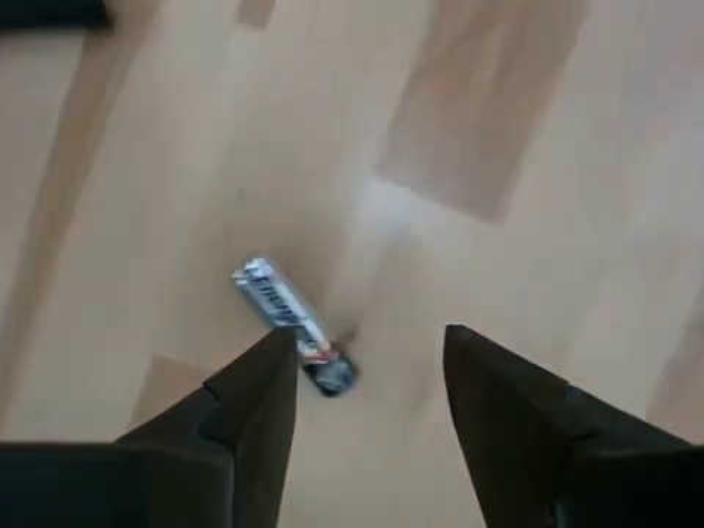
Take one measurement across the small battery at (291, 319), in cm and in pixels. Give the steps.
Actual span ≈ 4.8 cm
Edges: (246, 263), (347, 388)
Span in the image = √((347 - 246)² + (388 - 263)²) = 161 px
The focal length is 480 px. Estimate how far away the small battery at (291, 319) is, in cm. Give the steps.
Distance from the camera = focal length · actual span / span in the image = 480 · 4.8 / 161 = 14.3 cm
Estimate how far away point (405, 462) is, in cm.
16.2
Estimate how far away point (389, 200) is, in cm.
14.5
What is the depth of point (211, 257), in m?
0.139
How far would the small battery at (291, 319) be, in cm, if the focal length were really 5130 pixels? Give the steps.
Distance from the camera = focal length · actual span / span in the image = 5130 · 4.8 / 161 = 152.9 cm
